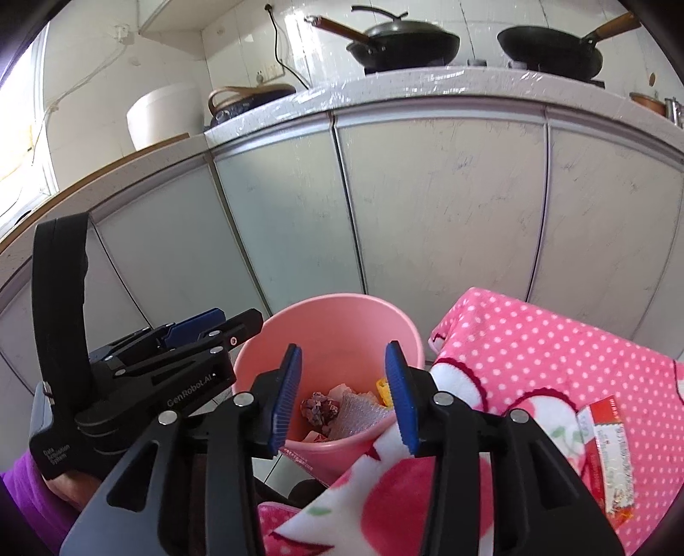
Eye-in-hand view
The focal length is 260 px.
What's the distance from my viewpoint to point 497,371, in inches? about 8.7 in
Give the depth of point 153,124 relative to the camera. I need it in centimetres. about 54.3 cm
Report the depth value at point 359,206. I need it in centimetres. about 52.5 cm
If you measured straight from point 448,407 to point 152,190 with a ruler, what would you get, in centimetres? about 66.2 cm
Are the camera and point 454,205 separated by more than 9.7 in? yes
